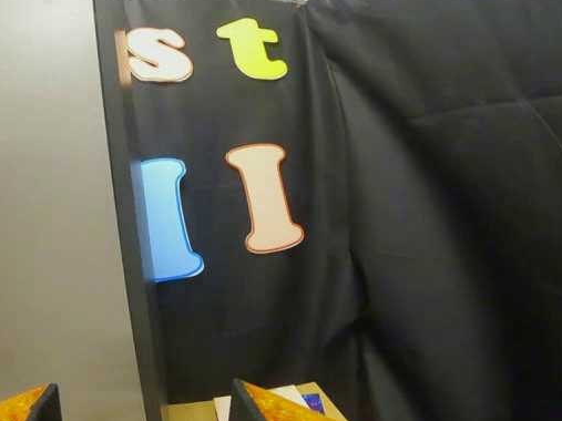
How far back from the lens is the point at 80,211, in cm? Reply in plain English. The camera is separated from the point at 80,211 by 24.6cm.
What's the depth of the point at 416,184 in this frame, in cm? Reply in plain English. The distance between the lens and the point at 416,184 is 82.4cm.
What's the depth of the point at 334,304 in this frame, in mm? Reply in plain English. The point at 334,304 lies at roughly 982mm from the camera.
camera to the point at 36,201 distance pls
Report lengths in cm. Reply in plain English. The point at 36,201 lies at roughly 22.7cm from the camera.
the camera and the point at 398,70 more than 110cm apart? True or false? false
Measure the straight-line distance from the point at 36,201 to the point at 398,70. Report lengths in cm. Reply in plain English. The direct distance between the point at 36,201 and the point at 398,70 works out to 86.7cm.
